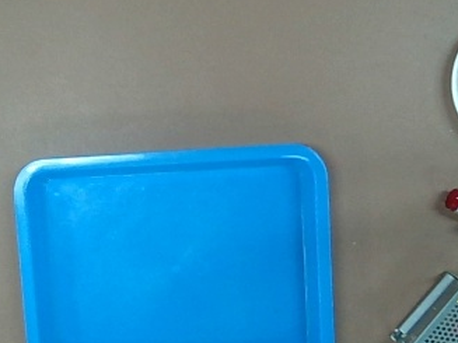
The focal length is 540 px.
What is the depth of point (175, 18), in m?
0.591
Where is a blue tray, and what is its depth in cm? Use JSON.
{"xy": [177, 266], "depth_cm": 60.6}
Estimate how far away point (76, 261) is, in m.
0.610
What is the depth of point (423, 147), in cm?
59.1
